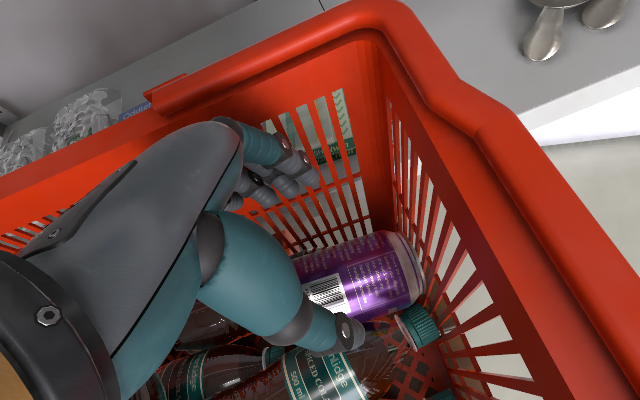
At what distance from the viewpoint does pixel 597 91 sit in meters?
0.41

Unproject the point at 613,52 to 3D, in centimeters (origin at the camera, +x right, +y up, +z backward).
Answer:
(35.6, 17.9, -40.2)

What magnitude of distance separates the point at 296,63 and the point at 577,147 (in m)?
0.84

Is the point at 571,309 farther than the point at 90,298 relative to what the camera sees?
Yes

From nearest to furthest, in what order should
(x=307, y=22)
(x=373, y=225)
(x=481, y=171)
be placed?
(x=481, y=171)
(x=307, y=22)
(x=373, y=225)

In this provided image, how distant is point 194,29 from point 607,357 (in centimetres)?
84.7

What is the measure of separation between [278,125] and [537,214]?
0.15m

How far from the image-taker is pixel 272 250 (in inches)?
4.17

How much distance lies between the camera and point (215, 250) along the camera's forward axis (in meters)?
0.09

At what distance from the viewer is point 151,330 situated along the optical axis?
0.07m

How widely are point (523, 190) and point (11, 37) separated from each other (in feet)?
3.02

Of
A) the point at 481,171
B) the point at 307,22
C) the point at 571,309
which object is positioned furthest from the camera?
the point at 307,22

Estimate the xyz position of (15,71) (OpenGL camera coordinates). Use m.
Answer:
(-0.648, 0.273, -0.705)

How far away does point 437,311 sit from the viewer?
330 mm

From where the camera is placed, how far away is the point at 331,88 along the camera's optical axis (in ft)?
0.65

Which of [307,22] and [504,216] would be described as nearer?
[504,216]

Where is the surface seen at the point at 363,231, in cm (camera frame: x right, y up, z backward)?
(4.6, -3.3, -35.1)

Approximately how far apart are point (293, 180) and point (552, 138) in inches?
30.73

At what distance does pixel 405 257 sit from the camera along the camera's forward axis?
251mm

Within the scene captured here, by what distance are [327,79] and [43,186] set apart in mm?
190

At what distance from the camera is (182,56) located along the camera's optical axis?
2.181ft

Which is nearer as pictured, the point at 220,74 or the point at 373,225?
the point at 220,74

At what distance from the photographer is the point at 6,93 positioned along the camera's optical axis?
738mm
